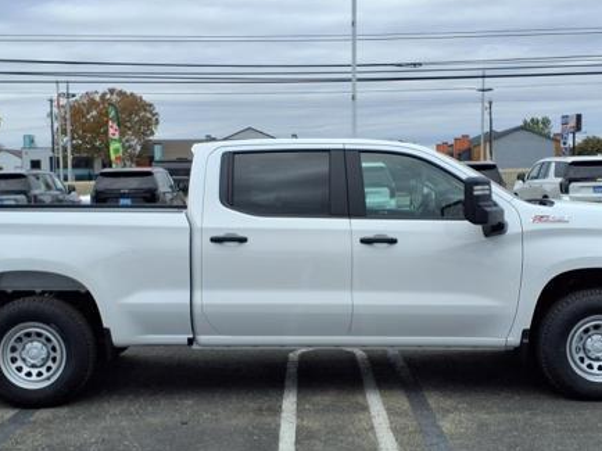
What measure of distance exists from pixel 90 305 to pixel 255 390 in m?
1.41

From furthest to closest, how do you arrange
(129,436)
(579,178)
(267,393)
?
(579,178)
(267,393)
(129,436)

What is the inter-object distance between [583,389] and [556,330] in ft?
1.56

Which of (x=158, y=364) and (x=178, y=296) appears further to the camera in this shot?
(x=158, y=364)

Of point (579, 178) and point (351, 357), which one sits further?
point (579, 178)

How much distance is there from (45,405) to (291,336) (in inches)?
73.0

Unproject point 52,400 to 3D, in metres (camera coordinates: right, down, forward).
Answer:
(-1.79, 1.26, 6.06)

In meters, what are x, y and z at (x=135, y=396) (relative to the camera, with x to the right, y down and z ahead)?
(-1.26, 1.30, 6.43)

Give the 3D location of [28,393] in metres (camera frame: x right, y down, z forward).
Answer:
(-1.95, 1.20, 6.03)

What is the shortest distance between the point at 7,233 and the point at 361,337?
103 inches

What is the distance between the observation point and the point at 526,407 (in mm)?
6001

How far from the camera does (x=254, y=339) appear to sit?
19.9 ft

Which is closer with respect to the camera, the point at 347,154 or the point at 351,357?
the point at 347,154

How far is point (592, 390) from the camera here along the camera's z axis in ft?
19.8

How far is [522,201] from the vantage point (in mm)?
6149

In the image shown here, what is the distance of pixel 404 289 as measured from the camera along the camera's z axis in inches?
235

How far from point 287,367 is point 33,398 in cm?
219

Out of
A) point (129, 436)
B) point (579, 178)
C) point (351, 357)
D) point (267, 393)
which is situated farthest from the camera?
point (579, 178)

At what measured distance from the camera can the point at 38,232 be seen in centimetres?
598

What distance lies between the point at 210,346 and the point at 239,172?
1276 millimetres

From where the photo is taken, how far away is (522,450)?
16.7ft

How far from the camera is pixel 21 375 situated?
19.9ft

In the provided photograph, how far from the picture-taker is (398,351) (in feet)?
25.7
